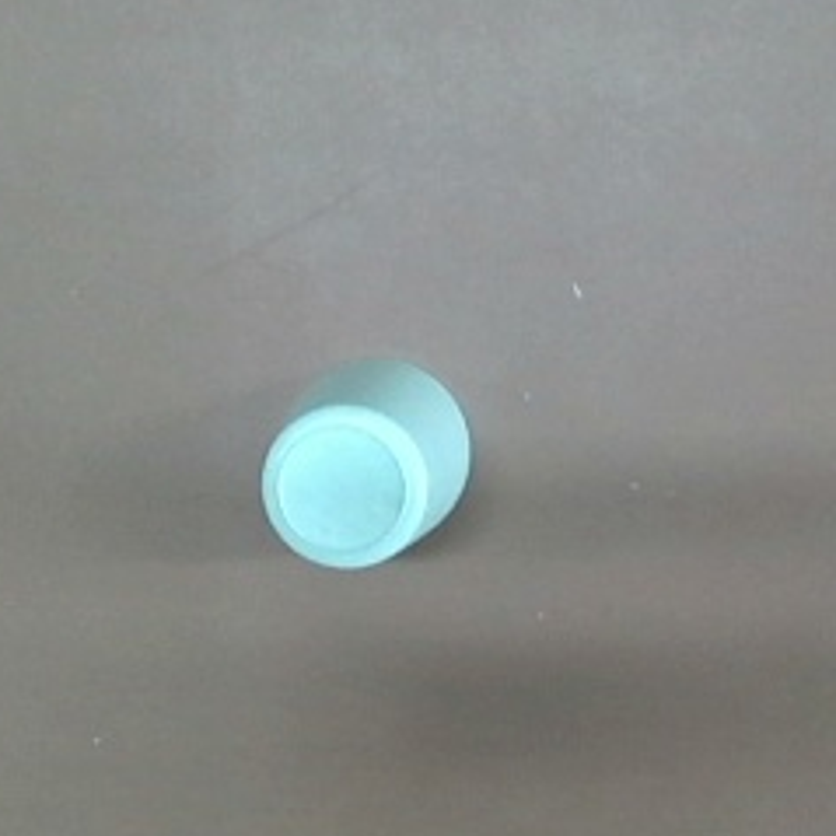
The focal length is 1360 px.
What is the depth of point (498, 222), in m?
0.524
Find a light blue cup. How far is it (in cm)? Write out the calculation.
Location: (362, 477)
Opposite edges: (299, 399), (431, 530)
Size in the image = √((431 - 299)² + (530 - 399)²) = 186 px
Actual size ≈ 6.3 cm
Depth = focal length × actual size / size in the image = 1360 × 6.3 / 186 = 46.1 cm
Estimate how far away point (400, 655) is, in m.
0.547
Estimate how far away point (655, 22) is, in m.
0.513
